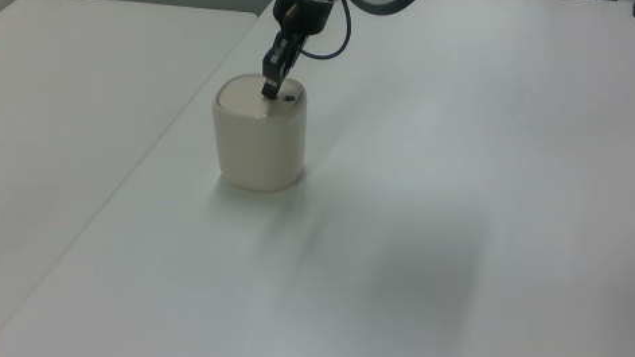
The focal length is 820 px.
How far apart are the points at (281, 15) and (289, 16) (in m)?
0.013
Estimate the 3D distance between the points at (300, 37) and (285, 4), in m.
0.071
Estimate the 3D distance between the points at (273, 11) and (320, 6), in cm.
6.7
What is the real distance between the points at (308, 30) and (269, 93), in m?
0.129
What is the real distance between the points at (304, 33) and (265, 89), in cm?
12.2
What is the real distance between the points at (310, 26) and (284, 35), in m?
0.037
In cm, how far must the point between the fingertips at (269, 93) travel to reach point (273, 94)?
1.3
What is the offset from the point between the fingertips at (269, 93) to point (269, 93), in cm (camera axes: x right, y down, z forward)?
-0.1, 0.2, -1.8
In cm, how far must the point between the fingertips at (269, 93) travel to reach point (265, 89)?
2.0
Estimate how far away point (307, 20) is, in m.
1.070
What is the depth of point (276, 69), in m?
1.100
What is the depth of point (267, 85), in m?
1.172
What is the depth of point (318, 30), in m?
1.090
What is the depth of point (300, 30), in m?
1.081
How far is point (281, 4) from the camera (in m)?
1.075
